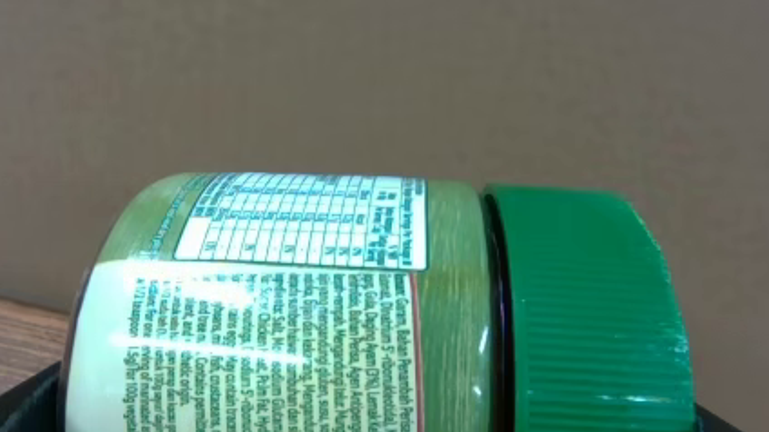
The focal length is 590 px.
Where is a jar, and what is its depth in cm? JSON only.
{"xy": [394, 342], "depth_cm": 7.1}
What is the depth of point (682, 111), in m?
0.19
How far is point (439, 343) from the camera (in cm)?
7.2
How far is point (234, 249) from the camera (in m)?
0.08
